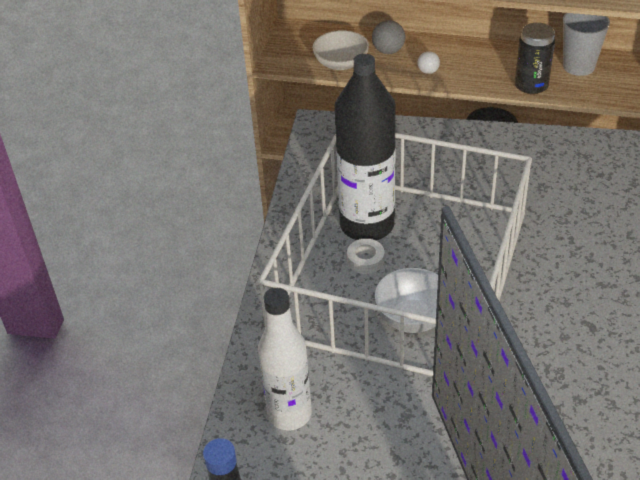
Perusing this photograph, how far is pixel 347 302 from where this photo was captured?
4.357ft

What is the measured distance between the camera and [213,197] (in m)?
2.680

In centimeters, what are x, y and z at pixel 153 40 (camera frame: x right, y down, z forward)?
(-53.7, -64.3, 323.2)

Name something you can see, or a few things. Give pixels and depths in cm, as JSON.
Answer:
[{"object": "bowl", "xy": [408, 297], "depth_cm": 147.5}]

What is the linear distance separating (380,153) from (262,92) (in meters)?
0.685

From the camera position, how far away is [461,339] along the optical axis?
3.362 ft

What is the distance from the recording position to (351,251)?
1532 millimetres

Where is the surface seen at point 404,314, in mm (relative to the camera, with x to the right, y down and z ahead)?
(110, 97, 1307)

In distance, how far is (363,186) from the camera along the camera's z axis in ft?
4.892

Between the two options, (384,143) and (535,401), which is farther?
(384,143)

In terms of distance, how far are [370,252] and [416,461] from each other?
0.378 meters

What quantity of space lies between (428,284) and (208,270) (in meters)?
1.111

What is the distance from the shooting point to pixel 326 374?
1391 mm

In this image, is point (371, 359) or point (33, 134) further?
point (33, 134)

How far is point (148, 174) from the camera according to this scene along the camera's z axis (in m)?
2.760

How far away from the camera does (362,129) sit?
1416 mm

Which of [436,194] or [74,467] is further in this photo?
[74,467]

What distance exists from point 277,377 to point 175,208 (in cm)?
146.8
